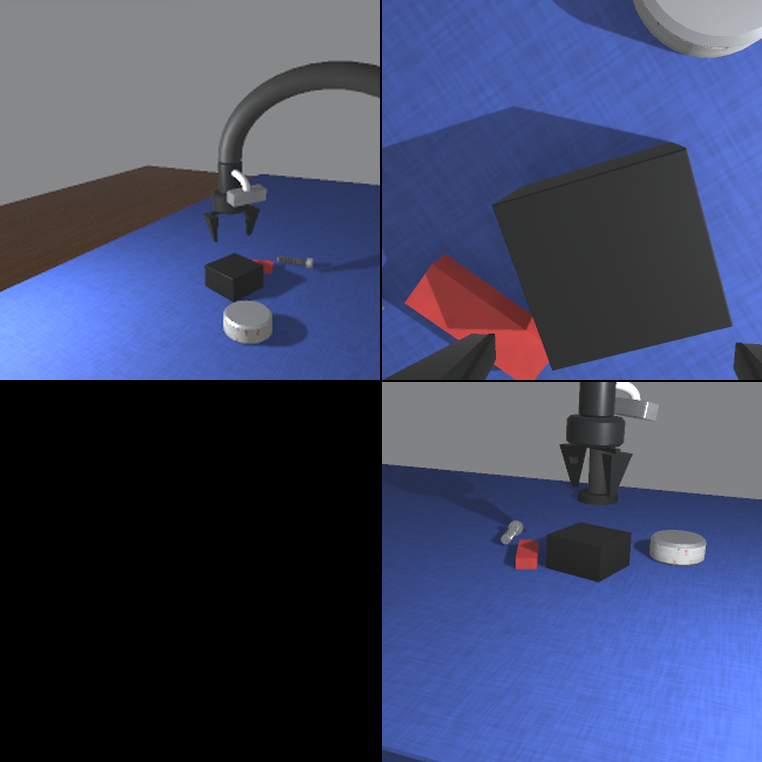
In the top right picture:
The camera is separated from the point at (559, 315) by 17 cm.
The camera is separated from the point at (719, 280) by 16 cm.
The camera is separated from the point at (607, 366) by 23 cm.
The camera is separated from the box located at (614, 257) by 16 cm.
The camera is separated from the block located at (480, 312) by 22 cm.
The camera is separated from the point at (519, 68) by 21 cm.
